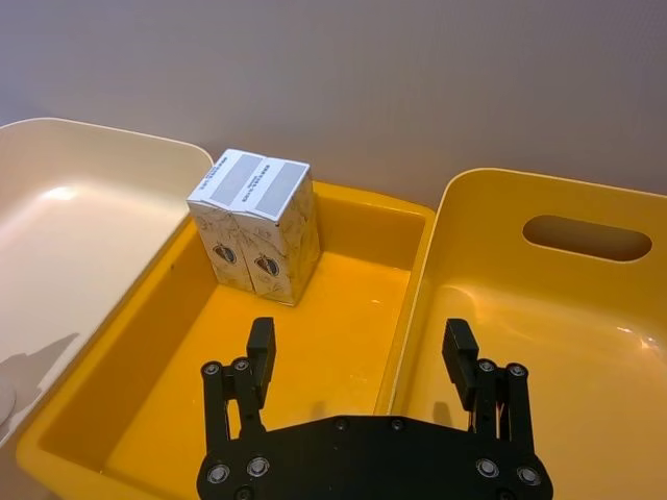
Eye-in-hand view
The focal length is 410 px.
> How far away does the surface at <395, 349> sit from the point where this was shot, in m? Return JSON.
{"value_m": 0.244}
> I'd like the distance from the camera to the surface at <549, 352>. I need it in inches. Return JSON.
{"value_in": 11.9}
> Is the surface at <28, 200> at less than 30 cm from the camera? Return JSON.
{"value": false}
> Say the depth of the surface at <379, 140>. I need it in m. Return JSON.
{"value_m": 0.292}
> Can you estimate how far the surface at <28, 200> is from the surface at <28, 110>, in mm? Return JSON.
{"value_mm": 91}
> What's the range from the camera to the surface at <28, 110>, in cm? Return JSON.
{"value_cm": 40.9}
